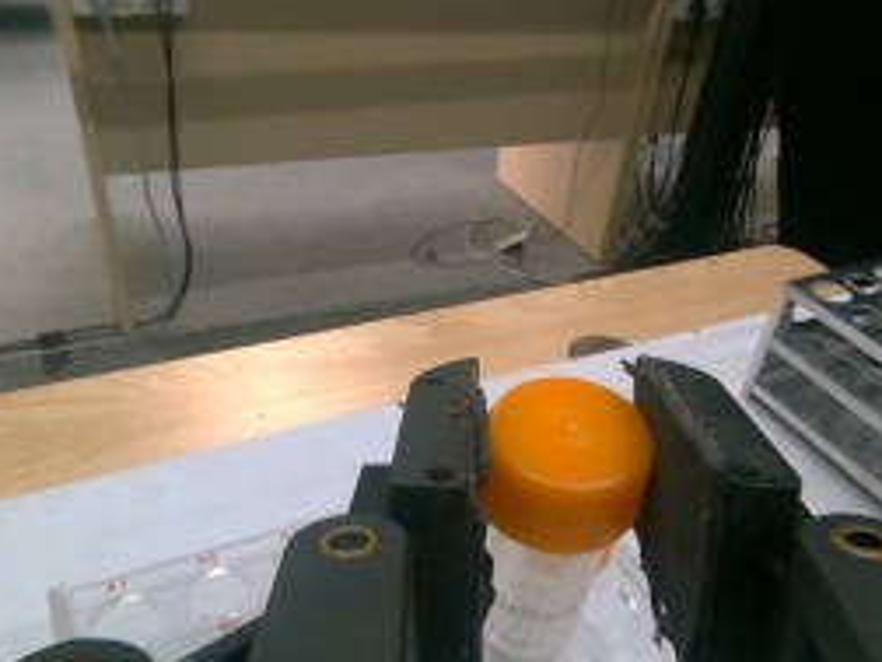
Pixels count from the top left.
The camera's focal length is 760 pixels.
the orange cap seen at column 568, row 436 width (real) (cm) = 2.0
